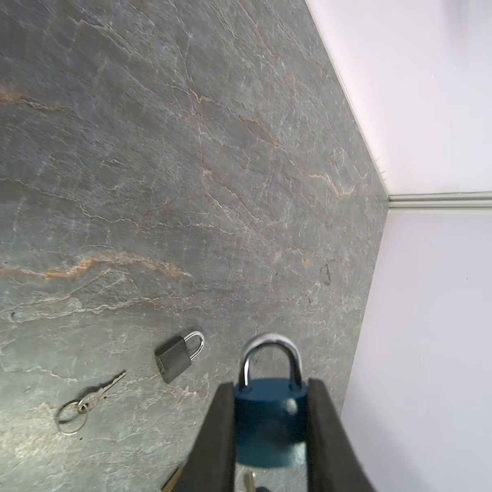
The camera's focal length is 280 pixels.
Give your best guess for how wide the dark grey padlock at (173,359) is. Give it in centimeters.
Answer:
3.4
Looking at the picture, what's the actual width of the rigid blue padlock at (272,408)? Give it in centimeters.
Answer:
2.1
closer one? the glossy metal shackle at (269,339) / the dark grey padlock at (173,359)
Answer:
glossy metal shackle
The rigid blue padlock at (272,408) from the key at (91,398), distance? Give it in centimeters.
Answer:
21.4
